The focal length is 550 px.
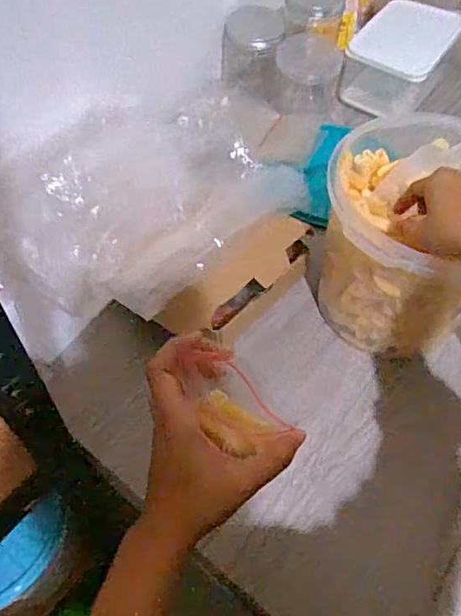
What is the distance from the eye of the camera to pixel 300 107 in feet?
2.75

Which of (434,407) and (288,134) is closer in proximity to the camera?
(434,407)

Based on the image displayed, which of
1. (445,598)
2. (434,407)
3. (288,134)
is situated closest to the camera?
(445,598)

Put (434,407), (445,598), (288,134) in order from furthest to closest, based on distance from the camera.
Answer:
(288,134)
(434,407)
(445,598)

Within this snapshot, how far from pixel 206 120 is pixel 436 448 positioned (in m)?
0.45

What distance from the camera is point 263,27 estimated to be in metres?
0.85

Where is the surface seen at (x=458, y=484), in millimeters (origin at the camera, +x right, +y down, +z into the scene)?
(230, 178, 551)

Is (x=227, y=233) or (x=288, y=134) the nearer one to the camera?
(x=227, y=233)

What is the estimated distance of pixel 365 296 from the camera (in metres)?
0.56

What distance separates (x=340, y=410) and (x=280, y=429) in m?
0.27

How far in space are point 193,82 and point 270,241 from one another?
1.384 ft

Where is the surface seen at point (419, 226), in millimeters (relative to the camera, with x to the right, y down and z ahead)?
(158, -68, 457)

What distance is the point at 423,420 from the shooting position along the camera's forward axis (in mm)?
585

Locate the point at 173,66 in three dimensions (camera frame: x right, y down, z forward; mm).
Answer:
(-90, -382, 869)

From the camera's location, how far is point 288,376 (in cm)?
60.9

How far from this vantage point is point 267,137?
2.655ft

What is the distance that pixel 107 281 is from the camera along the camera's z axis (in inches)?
23.35

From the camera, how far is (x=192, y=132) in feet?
2.13

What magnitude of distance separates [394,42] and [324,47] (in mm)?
107

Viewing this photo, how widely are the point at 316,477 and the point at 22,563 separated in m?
0.31

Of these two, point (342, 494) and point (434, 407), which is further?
point (434, 407)

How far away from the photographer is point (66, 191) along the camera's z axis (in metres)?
0.56

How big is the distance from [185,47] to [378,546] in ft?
2.48
